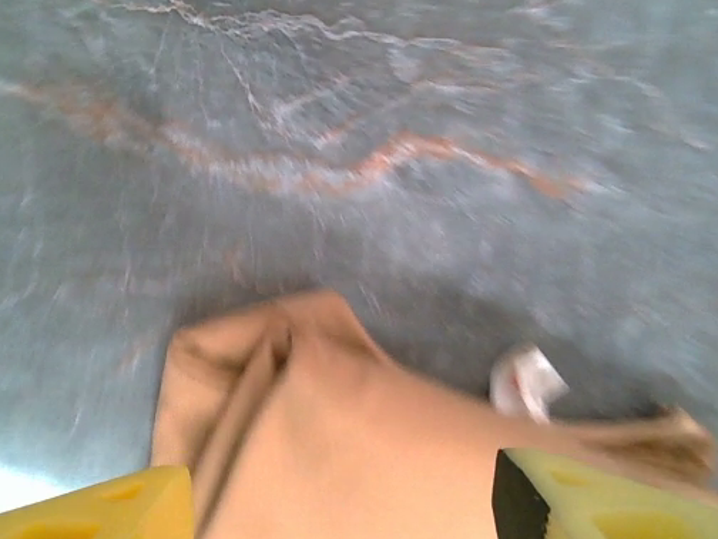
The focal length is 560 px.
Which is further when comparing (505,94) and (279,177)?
(505,94)

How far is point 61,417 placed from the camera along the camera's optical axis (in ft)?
0.453

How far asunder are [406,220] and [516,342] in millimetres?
64

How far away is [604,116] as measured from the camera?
7.38 inches

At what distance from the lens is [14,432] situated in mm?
134

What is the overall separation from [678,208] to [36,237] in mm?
213

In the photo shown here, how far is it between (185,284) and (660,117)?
6.64 inches

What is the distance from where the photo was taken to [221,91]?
0.446 ft

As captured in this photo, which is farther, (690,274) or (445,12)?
(690,274)

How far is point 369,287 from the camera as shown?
0.545ft

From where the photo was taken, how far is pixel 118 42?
0.408ft

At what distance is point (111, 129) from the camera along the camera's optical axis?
0.419 ft

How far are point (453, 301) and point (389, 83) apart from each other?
0.070 meters

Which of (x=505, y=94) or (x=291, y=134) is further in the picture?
(x=505, y=94)

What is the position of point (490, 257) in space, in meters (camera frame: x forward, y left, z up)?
(0.182, -0.042, 0.004)

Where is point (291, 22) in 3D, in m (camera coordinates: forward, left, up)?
(0.139, 0.017, 0.062)

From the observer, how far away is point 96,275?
134 millimetres
